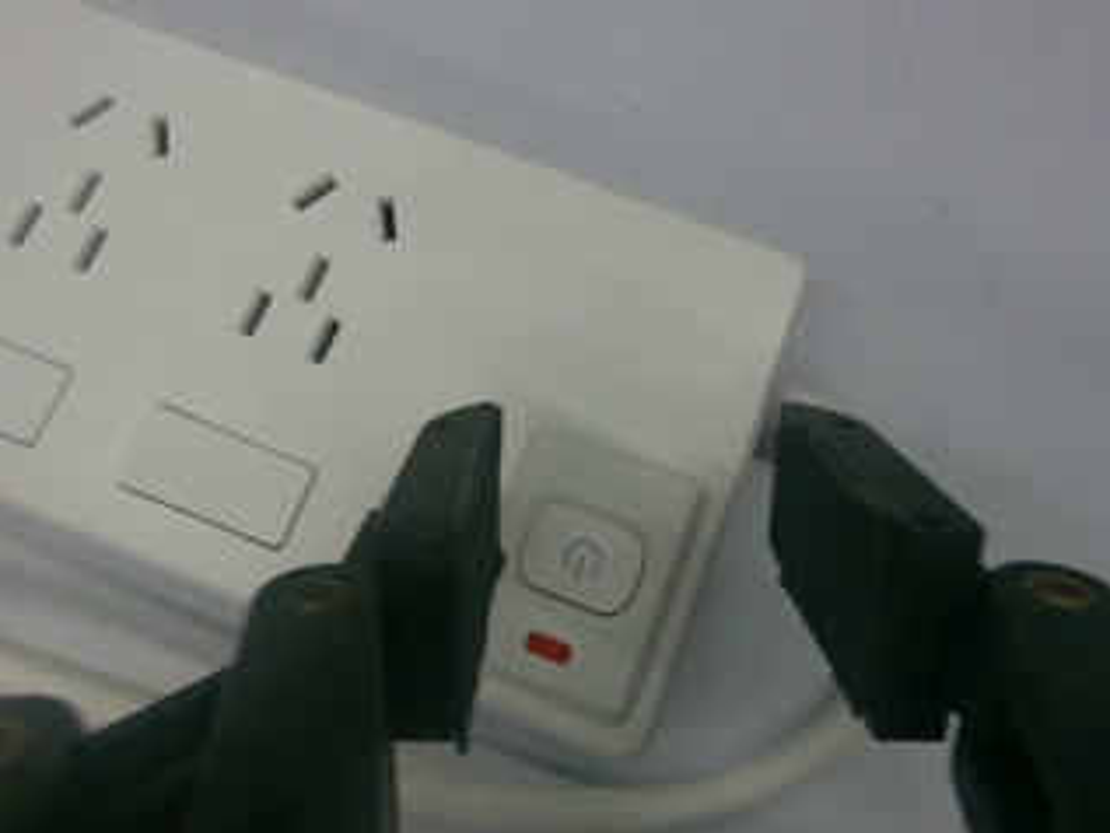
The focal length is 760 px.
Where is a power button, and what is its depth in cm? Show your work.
Location: (583, 554)
Opposite edges: (525, 537), (639, 581)
Apparent size = sqrt((639 - 525)^2 + (581 - 537)^2) = 122 px
True size: about 1.8 cm
Depth = focal length * true size / apparent size = 760 * 1.8 / 122 = 11.2 cm
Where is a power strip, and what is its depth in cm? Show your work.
Location: (187, 271)
Opposite edges: (160, 595), (335, 100)
Apparent size = sqrt((335 - 160)^2 + (595 - 100)^2) = 525 px
True size: about 9.4 cm
Depth = focal length * true size / apparent size = 760 * 9.4 / 525 = 13.6 cm
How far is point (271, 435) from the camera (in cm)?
11.9
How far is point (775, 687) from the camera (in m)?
0.133
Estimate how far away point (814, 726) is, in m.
0.129
